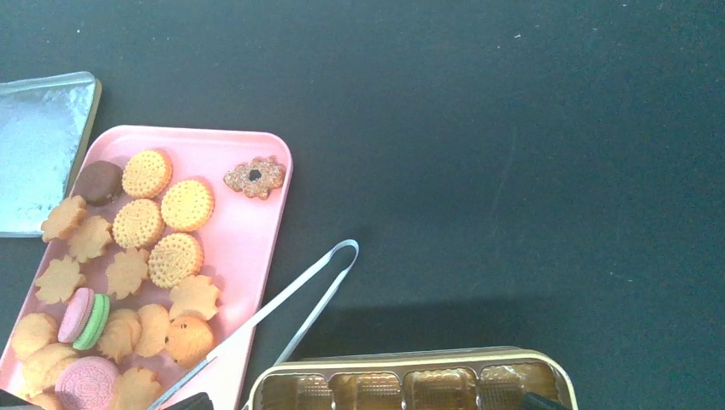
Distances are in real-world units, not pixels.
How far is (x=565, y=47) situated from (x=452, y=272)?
21.7 cm

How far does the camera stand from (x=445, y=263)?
0.275 metres

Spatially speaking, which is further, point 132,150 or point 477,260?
point 132,150

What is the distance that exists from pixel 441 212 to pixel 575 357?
13.1 cm

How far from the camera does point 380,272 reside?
11.13 inches

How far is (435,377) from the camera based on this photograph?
0.697ft

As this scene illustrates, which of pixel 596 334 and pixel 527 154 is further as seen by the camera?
pixel 527 154

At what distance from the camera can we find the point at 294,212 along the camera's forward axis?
1.025 ft

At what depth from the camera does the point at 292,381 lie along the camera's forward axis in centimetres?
22.9

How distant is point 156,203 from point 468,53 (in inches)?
12.25

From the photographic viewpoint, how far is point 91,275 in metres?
0.327

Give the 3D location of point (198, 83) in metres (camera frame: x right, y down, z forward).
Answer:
(-0.165, -0.127, 0.382)

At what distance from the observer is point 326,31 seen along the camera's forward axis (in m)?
0.371

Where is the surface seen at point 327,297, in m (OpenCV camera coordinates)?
(-0.024, 0.070, 0.283)

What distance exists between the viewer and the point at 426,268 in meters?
0.277

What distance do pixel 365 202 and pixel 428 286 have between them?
84 millimetres

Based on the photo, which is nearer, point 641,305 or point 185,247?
point 641,305

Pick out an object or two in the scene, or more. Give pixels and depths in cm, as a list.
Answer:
- dark table (512, 128): 29.9 cm
- gold tin (401, 360): 21.2 cm
- pink tray (252, 226): 31.3 cm
